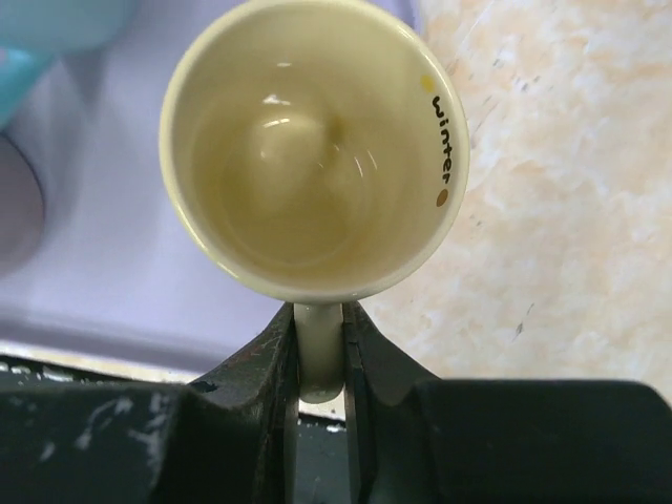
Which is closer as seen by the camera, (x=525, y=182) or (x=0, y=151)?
(x=0, y=151)

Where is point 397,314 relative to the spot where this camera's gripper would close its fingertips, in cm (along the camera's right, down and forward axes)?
(3.9, 1.4, 9.1)

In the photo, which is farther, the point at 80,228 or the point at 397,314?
the point at 397,314

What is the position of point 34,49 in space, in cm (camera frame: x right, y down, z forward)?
(-9.9, -6.7, 13.3)

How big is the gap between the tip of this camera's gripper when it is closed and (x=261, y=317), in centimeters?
8.6

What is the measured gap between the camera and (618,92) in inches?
8.93

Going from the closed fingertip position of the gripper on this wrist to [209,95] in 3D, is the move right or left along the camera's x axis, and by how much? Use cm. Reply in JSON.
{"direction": "left", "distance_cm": 3.0}

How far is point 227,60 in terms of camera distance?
104 mm

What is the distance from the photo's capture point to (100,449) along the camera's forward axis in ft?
0.100

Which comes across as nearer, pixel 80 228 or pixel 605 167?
pixel 80 228

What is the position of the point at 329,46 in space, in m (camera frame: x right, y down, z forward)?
(-0.002, -0.057, 0.112)

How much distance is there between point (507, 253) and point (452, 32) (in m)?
0.125

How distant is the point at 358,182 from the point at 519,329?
0.546 feet

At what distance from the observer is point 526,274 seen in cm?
24.6

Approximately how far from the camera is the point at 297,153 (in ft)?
0.481

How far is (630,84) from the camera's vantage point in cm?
22.7

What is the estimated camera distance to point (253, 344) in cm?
10.0

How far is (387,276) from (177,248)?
0.151 m

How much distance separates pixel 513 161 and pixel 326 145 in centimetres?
13.1

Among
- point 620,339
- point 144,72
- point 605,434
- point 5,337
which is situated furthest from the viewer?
point 620,339

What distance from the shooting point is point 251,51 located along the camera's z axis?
108 millimetres

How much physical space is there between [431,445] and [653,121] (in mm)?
283

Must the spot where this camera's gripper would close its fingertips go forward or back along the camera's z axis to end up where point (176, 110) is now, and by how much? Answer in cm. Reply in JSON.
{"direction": "back", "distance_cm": 5.6}

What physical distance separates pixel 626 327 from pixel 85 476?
0.316m

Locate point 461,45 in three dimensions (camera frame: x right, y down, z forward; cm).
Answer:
(6.4, -10.7, 20.9)

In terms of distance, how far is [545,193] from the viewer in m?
0.235

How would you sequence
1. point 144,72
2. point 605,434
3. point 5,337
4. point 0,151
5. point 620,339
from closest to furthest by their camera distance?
point 605,434 → point 0,151 → point 144,72 → point 5,337 → point 620,339
